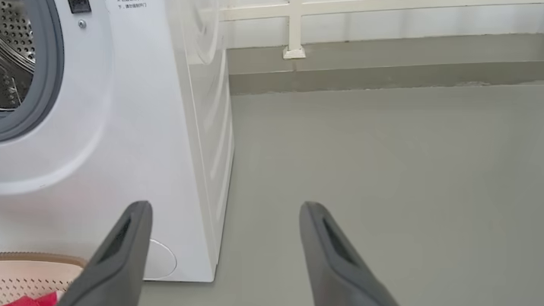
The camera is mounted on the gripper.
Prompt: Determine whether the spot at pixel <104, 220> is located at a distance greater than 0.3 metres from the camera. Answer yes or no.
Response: yes

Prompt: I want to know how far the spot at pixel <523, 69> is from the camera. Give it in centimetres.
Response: 123.1 centimetres

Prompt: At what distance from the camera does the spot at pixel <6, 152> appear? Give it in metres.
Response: 0.478 metres

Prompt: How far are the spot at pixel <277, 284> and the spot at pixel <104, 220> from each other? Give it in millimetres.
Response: 308 millimetres

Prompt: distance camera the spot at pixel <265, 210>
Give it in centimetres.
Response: 78.9 centimetres

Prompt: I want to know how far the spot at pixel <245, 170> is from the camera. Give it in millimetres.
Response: 907 millimetres

